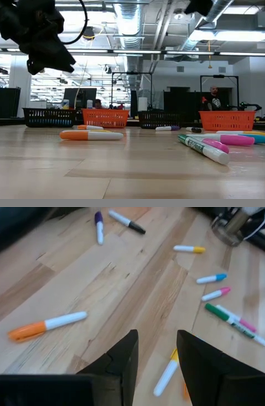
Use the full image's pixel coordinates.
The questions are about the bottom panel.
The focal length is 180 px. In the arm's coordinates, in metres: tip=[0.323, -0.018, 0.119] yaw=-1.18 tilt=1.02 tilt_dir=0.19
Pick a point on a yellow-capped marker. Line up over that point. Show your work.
Yellow-capped marker: at (166, 372)
Going straight down, the gripper lands at: (116, 387)
Error right in the picture: about 0.063 m
Error up in the picture: about 0.021 m
Picture right, in the arm's axes = (cos(yaw), sin(yaw)) = (cos(-1.18), sin(-1.18)) = (0.381, -0.925)
Picture up, in the arm's axes = (-sin(yaw), cos(yaw)) = (0.925, 0.381)
Move = error right * picture right + error up * picture up = 0.063 * (0.381, -0.925) + 0.021 * (0.925, 0.381) = (0.043, -0.050) m
Goal = tip + move = (0.323, -0.018) + (0.043, -0.050) = (0.366, -0.068) m
Length of the move = sqrt(0.043^2 + (-0.050)^2) = 0.066 m
Lined up before moving (within 0.02 m)? 0.066 >= 0.02, so no
